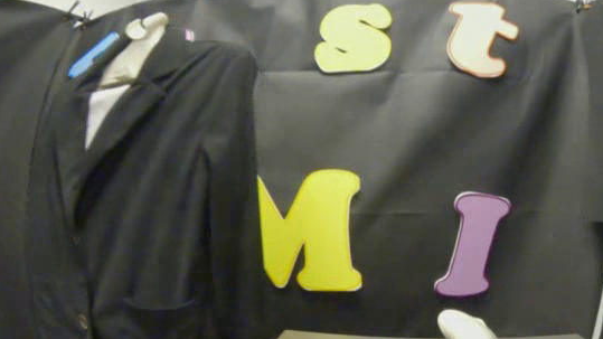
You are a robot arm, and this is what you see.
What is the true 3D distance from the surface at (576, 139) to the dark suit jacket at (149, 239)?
90.4 centimeters

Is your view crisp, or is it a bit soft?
A bit soft

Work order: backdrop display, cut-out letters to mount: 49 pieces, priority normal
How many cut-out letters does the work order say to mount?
49 pieces

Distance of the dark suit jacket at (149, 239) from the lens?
40.6 centimeters

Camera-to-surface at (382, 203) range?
80.8 centimeters

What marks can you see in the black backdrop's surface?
Creases and wrinkles

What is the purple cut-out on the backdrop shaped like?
It is shaped like a capital letter I.

